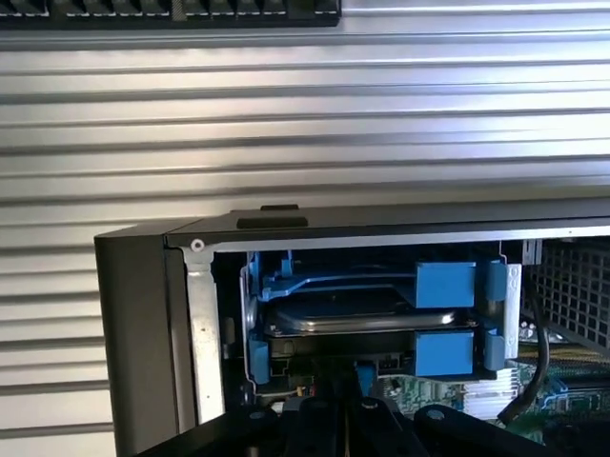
For the log: distance between the surface at 337,183 and the surface at 600,216 in millimetres? Roughly is fine. Digits only.
195
The surface at 35,128 vs the surface at 289,366: is the first one farther from the camera? Reply YES or NO.
YES
As seen in the photo, which lies farther from the camera: the surface at 346,350 or the surface at 458,140?
surface at 458,140
